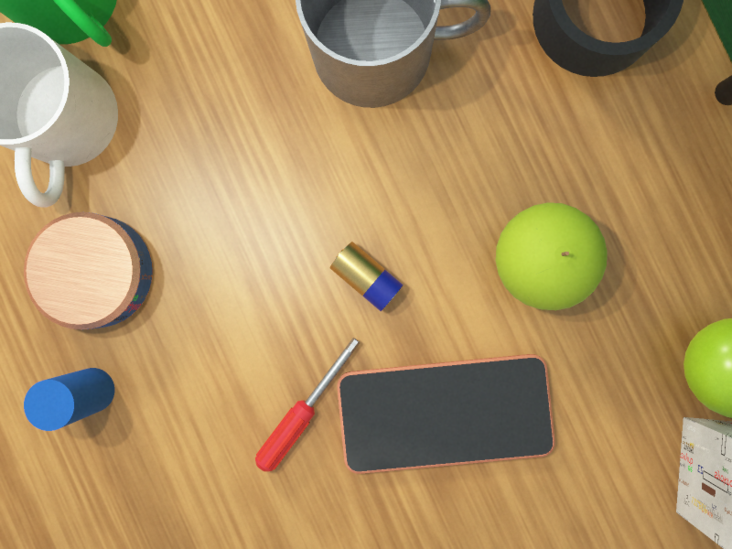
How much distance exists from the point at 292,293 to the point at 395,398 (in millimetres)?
111

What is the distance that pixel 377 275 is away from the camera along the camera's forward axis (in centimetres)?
49.2

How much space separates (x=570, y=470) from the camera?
510mm

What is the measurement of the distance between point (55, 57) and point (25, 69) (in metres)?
0.026

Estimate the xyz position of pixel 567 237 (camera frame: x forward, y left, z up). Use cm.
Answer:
(44.6, -13.2, 2.4)

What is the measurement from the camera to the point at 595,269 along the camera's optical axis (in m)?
0.451

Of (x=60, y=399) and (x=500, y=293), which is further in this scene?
(x=500, y=293)

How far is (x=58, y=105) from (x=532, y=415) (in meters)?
0.429

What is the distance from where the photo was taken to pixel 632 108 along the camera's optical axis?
51.4 centimetres

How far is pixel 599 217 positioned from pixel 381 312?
17.9 centimetres

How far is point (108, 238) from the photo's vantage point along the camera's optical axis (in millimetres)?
488

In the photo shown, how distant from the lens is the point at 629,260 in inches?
20.14

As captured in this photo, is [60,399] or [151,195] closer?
[60,399]

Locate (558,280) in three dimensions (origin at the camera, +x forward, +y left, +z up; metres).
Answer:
(0.447, -0.126, -0.004)

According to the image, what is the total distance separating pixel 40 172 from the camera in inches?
20.71

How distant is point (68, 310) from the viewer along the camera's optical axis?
1.600 feet

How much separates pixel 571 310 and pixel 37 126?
1.409ft

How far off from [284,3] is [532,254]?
0.271 m

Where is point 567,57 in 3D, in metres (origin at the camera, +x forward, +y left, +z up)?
(0.495, -0.146, 0.158)

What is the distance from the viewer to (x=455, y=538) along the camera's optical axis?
511mm
